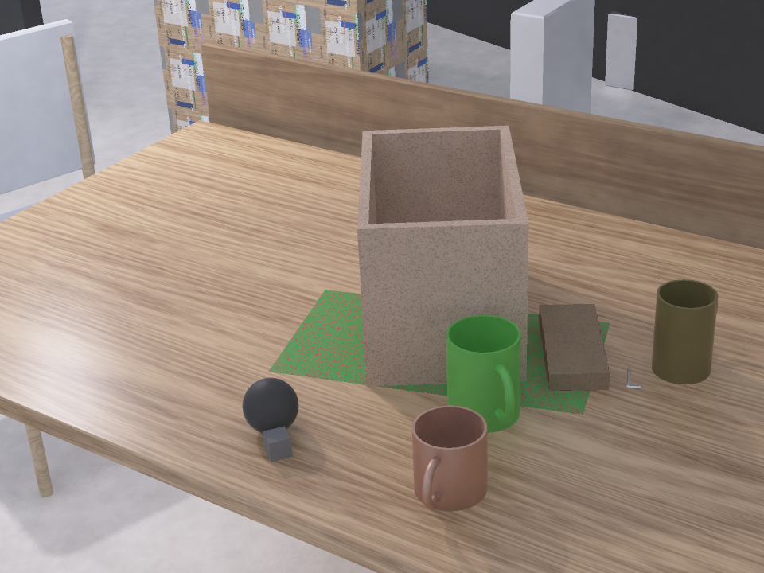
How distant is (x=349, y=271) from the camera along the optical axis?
187.4 centimetres

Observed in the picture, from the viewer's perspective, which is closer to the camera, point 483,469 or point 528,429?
point 483,469

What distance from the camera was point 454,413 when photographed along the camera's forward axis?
1.42 meters

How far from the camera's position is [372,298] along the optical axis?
5.079 feet

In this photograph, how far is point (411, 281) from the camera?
5.039 feet

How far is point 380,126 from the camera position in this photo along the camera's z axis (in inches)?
88.03

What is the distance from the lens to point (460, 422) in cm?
142.7

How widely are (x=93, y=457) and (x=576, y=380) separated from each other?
154.1cm

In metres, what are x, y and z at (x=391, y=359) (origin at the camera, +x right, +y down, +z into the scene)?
(0.012, 0.090, 1.590)

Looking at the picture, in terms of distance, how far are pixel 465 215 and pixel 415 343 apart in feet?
0.98

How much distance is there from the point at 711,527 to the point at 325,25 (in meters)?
2.31

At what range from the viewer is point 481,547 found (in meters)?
1.34

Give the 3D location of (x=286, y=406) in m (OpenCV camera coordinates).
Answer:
(-0.112, 0.139, 1.496)

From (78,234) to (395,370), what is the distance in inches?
26.59

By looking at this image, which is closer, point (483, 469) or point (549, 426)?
point (483, 469)

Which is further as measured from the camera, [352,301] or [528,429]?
[352,301]

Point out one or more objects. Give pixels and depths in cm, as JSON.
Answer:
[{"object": "ball", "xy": [270, 404], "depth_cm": 149.0}, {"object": "box", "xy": [573, 348], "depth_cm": 161.9}]

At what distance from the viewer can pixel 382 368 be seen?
62.85 inches
